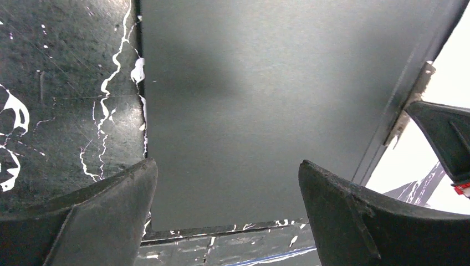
How far is the metal clip at (428, 70) from my fingertips (millimeters)? A rough figure will do.
259
